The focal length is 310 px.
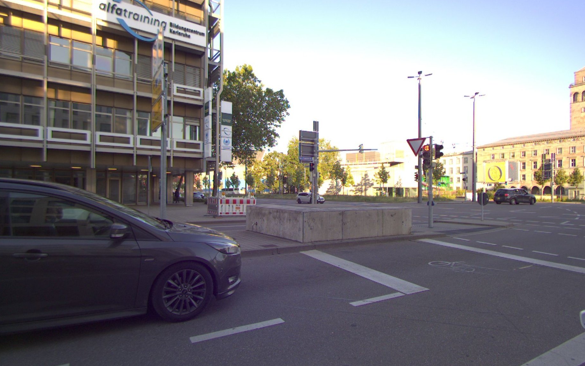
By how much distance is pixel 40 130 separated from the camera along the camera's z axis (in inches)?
760

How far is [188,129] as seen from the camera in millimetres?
28292

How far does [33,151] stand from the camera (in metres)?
19.8

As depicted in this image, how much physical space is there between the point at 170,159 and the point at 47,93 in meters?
8.41

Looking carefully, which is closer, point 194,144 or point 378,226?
point 378,226

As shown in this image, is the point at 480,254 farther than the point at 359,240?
No

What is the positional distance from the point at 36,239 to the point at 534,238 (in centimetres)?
1167

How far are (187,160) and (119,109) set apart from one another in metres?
6.06

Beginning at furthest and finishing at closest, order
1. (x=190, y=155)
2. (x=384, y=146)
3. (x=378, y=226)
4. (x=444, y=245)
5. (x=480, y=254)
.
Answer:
(x=384, y=146) > (x=190, y=155) > (x=378, y=226) > (x=444, y=245) > (x=480, y=254)

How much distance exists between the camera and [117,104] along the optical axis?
22.5 metres

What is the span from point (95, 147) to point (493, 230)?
2265 centimetres

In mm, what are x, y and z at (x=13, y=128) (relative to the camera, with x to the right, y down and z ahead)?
(-17160, -3243, 19291)

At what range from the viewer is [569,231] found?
35.3ft

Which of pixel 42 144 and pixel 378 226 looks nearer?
pixel 378 226

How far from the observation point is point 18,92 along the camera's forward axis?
19561 millimetres

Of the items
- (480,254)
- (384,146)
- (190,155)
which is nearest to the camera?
(480,254)

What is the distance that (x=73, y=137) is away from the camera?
66.1ft

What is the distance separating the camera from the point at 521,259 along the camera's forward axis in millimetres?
6680

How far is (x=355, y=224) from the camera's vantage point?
8.51m

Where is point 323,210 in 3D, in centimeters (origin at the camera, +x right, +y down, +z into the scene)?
(80, 66, 798)

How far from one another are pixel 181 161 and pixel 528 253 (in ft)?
75.5

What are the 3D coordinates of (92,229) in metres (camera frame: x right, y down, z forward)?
(-2.00, 0.45, 3.12)

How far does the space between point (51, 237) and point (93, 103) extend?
2216 centimetres
